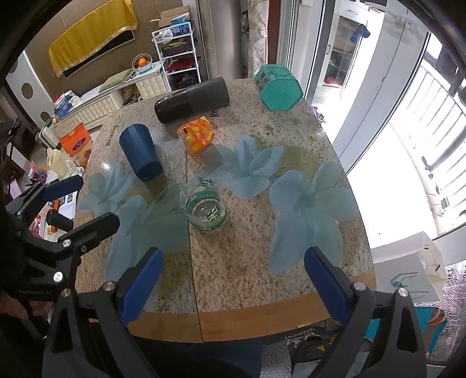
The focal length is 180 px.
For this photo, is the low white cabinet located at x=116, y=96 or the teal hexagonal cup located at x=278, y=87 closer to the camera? the teal hexagonal cup
